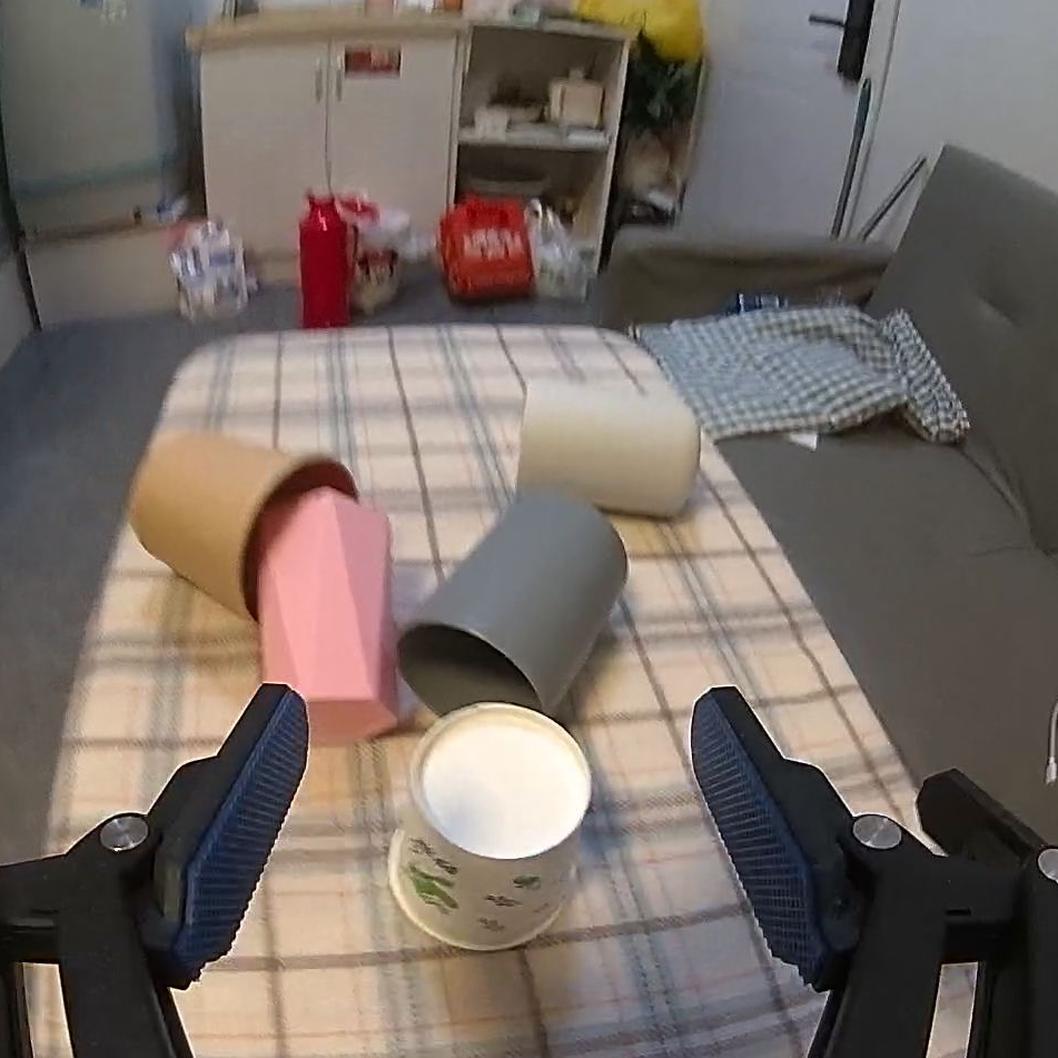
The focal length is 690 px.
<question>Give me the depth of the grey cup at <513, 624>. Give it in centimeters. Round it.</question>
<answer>26 centimeters</answer>
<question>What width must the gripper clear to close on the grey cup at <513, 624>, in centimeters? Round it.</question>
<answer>6 centimeters</answer>
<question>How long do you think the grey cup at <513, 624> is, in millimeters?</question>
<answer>116 millimeters</answer>
